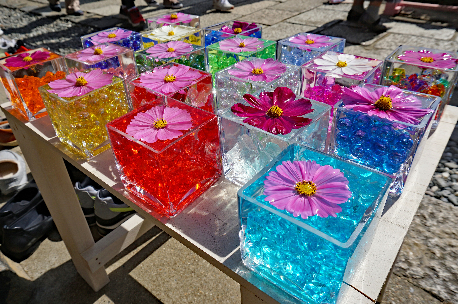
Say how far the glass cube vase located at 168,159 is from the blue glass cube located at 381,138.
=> 8.9 inches
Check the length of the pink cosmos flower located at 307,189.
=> 3.1 inches
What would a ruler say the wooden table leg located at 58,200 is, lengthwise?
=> 14.3 inches
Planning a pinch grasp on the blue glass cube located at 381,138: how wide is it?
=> 4.2 inches
